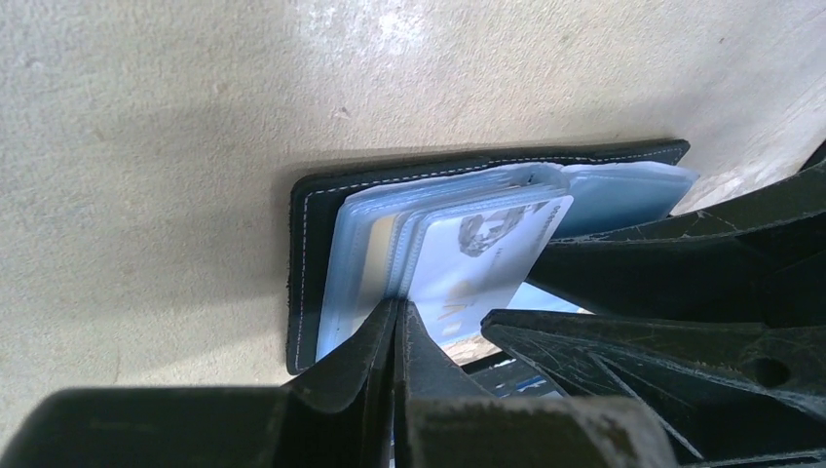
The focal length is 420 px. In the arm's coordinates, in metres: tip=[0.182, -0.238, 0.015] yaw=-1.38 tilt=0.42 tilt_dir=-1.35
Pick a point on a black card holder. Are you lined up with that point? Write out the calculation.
Black card holder: at (322, 190)
Spot straight below the gripper: (384, 279)
Offset right in the picture ≈ -0.017 m
Offset up in the picture ≈ 0.056 m
Picture right, in the arm's axes = (cos(yaw), sin(yaw)) = (cos(-1.38), sin(-1.38)) = (0.190, -0.982)
Picture up, in the arm's axes = (-sin(yaw), cos(yaw)) = (0.982, 0.190)
Move = offset right × picture right + offset up × picture up = -0.017 × (0.190, -0.982) + 0.056 × (0.982, 0.190) = (0.052, 0.027) m
Target = tip + move = (0.182, -0.238) + (0.052, 0.027) = (0.234, -0.211) m
Length of the move = √(0.052² + 0.027²) = 0.059 m
Lined up (within 0.02 m)? 0.059 ≥ 0.02, so no
